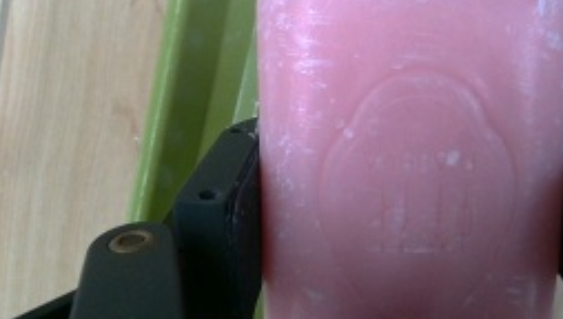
- distance from camera to pixel <371, 251> (cm): 7
- green soap dish in view: Yes.
- sensor-to-pixel <346, 191> distance (cm): 6
